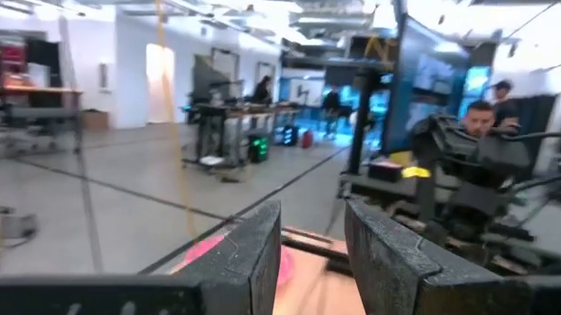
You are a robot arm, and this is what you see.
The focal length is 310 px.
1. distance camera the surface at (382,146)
~3.2ft
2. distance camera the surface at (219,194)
~10.8ft
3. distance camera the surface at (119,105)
~18.6ft
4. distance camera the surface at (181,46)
~18.2ft
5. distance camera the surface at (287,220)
~9.1ft
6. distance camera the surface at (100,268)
~6.2ft
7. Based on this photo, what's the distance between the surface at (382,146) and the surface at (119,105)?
~19.0ft
